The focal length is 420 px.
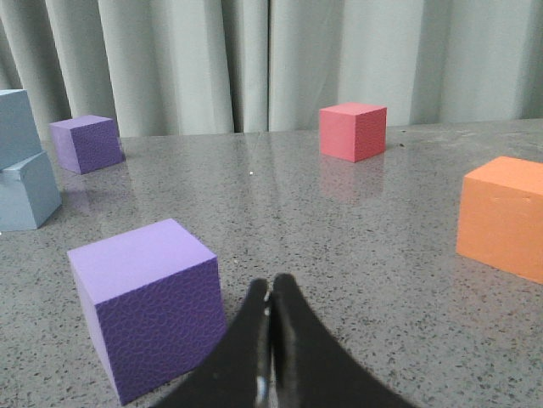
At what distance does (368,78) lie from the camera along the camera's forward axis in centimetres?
68.3

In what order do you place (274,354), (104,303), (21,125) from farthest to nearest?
(21,125)
(104,303)
(274,354)

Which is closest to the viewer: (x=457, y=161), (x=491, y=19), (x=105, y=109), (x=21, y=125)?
(x=21, y=125)

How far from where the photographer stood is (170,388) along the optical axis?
0.706 feet

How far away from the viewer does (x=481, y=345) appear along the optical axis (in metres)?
0.231

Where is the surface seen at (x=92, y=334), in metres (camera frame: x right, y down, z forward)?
(-0.097, 0.077, 0.233)

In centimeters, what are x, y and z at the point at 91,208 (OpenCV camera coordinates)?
(-18.5, 1.5, 43.8)

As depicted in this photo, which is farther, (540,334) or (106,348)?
(540,334)

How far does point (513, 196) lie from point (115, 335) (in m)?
0.250

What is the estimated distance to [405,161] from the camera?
0.520m

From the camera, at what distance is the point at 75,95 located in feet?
2.312

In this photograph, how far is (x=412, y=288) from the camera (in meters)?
0.282

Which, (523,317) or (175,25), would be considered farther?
(175,25)

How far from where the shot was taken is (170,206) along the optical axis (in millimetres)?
432

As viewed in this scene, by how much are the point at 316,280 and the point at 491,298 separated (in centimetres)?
11.2

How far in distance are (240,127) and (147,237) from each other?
0.501m

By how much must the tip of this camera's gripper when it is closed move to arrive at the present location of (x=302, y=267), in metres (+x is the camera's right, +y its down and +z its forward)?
(0.022, 0.023, 0.196)

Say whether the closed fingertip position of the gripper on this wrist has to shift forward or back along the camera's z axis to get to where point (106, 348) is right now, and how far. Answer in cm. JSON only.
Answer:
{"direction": "forward", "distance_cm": 7.7}

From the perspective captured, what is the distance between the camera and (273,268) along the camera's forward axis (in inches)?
12.34

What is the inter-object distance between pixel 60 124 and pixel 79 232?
8.71 inches

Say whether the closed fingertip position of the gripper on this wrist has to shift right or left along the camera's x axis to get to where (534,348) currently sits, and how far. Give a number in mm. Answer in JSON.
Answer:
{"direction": "right", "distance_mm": 140}

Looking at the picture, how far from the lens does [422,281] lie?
0.288m

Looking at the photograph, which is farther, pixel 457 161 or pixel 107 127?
pixel 107 127

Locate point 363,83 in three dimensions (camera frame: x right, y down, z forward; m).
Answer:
(0.156, -0.181, 0.690)

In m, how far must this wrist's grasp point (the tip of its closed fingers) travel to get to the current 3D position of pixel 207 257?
0.104

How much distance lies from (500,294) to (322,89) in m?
0.496

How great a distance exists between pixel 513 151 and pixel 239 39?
423mm
